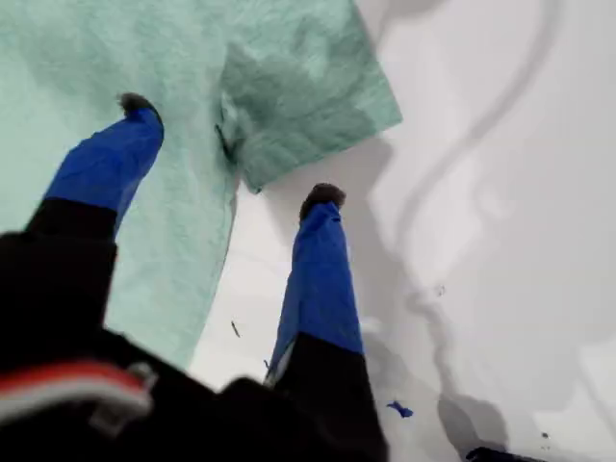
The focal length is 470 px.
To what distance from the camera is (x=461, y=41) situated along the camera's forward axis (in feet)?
0.639

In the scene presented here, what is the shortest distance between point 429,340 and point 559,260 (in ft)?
0.246

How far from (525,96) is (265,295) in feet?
0.552

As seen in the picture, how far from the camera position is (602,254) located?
205 mm

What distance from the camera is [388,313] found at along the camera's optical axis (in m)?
0.252

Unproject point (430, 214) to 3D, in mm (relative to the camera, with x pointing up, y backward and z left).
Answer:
(8, -224, -59)

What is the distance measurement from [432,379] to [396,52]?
16.9cm

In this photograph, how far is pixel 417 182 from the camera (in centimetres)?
22.1

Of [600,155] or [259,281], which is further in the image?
[259,281]

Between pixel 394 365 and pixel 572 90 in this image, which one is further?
pixel 394 365

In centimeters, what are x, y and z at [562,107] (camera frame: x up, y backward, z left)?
(5.0, -19.0, -10.3)

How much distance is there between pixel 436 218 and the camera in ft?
0.735

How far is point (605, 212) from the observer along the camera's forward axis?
0.652 feet

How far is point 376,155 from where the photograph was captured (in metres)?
0.223

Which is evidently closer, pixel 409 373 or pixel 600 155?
pixel 600 155

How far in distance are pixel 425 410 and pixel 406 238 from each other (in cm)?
10.4

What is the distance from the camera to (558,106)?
191 millimetres
